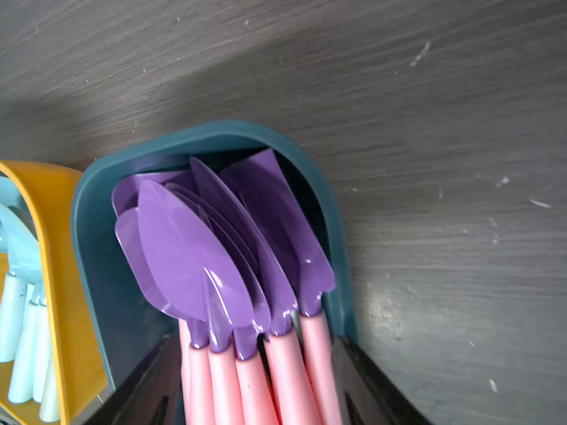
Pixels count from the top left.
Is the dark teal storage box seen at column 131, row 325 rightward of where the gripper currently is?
nope

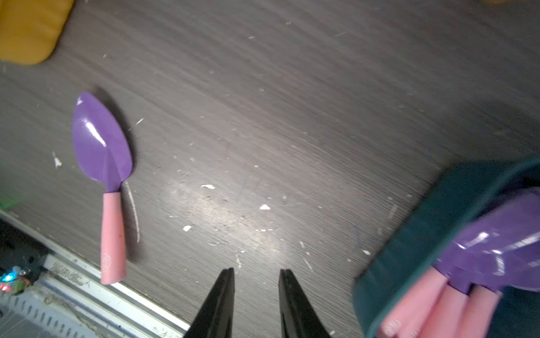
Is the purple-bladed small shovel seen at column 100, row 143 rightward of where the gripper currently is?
nope

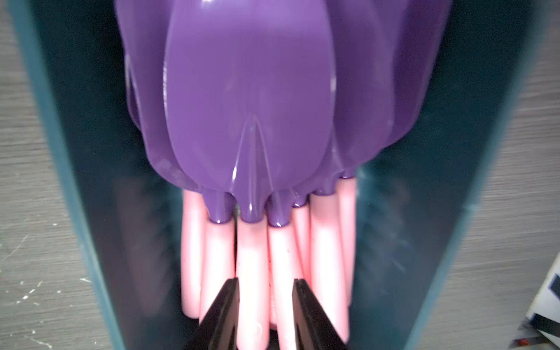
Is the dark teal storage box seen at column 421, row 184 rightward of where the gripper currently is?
yep

